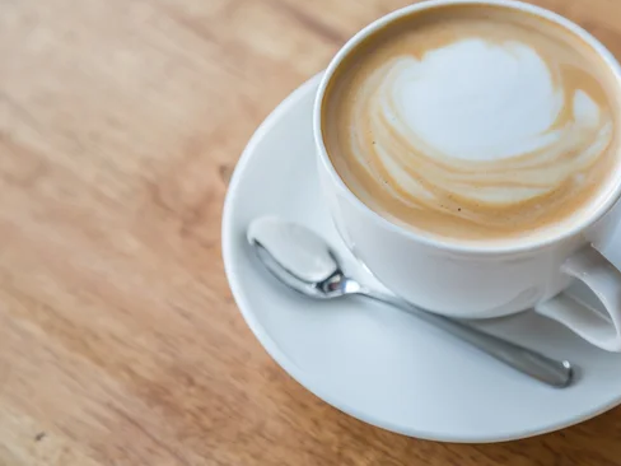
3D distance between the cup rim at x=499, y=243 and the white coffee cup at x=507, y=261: 0.6 cm.
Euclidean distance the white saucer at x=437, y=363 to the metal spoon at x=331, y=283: 4.4 cm.
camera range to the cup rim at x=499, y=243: 34.6 cm.
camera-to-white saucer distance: 37.8 cm.
